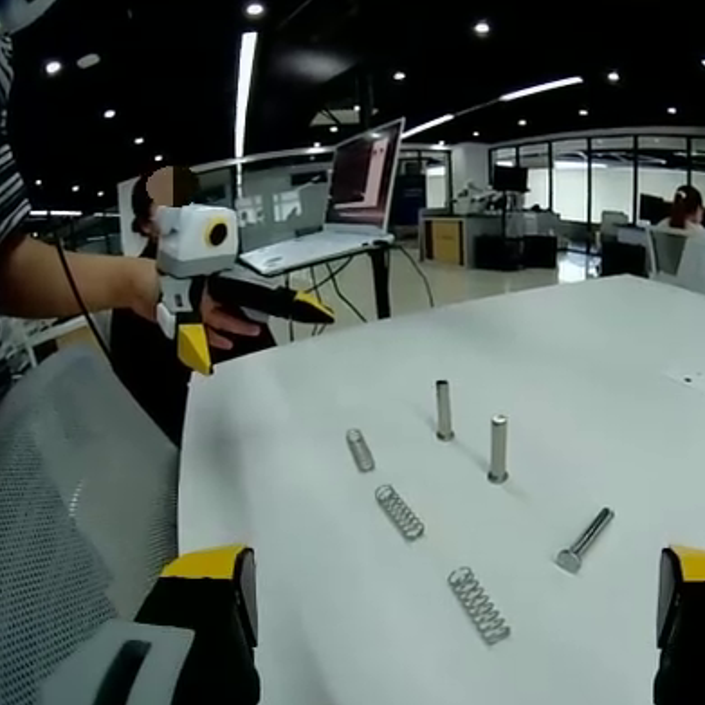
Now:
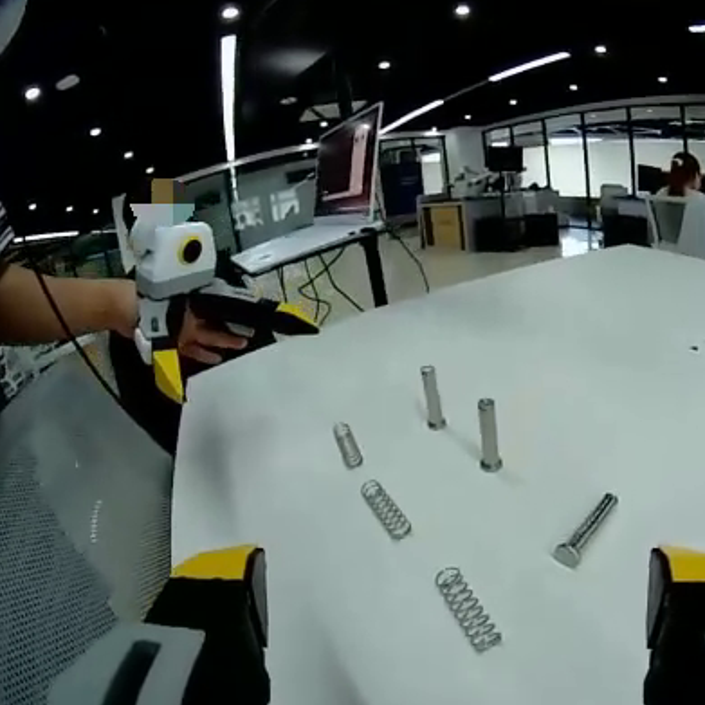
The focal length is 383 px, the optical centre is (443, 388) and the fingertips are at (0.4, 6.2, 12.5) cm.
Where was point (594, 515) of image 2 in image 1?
[592, 526]
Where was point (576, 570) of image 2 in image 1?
[577, 575]
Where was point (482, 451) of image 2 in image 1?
[490, 464]
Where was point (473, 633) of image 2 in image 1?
[484, 627]
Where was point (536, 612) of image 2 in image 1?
[541, 612]
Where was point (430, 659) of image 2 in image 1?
[442, 650]
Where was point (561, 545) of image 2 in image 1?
[564, 551]
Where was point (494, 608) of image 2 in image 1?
[503, 606]
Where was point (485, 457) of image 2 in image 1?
[493, 469]
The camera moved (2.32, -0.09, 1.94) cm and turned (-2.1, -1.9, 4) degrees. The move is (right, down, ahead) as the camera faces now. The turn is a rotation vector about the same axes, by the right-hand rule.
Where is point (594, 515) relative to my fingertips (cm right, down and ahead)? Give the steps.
Match in image 1: (592, 526)
Lens distortion: too large to triangulate
Depth ≈ 21.8 cm
Right of the camera ≈ 9.5 cm
Down from the camera ≈ 8.0 cm
From the fingertips = (right, down, depth) - fingertips = (9.5, 8.0, 21.8) - (0.4, 6.2, 12.5) = (9.1, 1.8, 9.3) cm
Would the fingertips close on that exact spot? no
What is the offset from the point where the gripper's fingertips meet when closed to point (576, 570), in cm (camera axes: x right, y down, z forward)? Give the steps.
Match in image 1: (577, 575)
Lens distortion: too large to triangulate
Depth ≈ 19.6 cm
Right of the camera ≈ 7.7 cm
Down from the camera ≈ 10.7 cm
From the fingertips = (right, down, depth) - fingertips = (7.7, 10.7, 19.6) - (0.4, 6.2, 12.5) = (7.3, 4.5, 7.1) cm
Would the fingertips close on that exact spot? no
